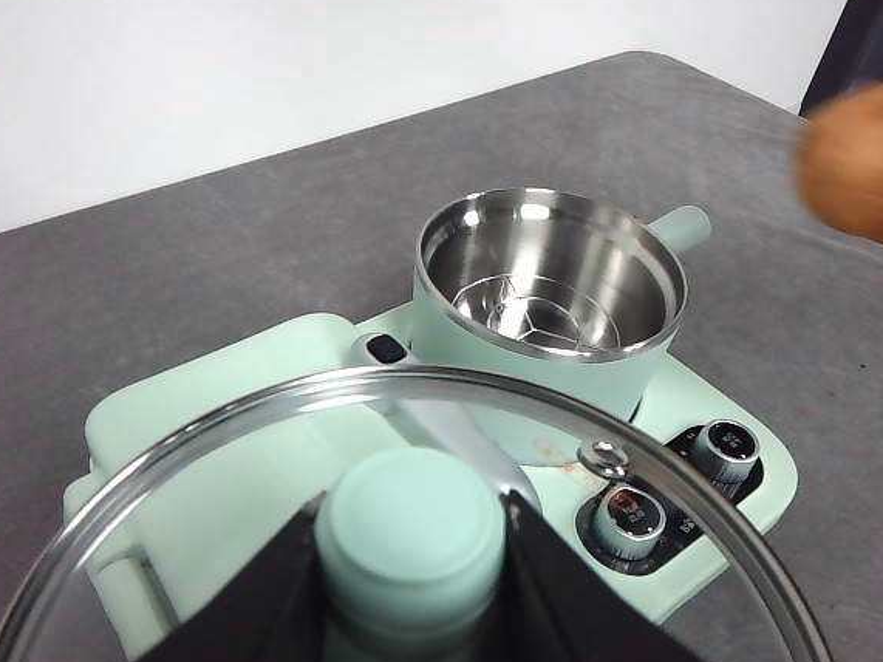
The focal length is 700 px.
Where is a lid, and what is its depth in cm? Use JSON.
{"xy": [659, 554], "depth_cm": 36.4}
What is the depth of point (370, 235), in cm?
65.2
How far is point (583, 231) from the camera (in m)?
0.458
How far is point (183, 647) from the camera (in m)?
0.077
